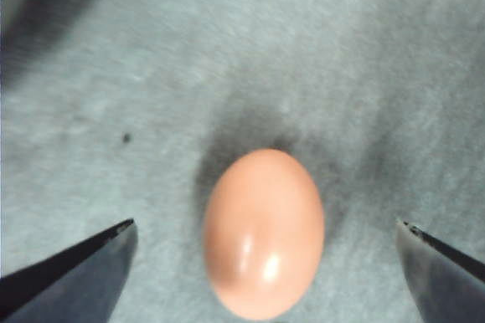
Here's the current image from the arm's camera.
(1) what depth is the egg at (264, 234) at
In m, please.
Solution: 0.119 m.
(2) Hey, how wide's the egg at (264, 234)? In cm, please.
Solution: 4.2 cm.
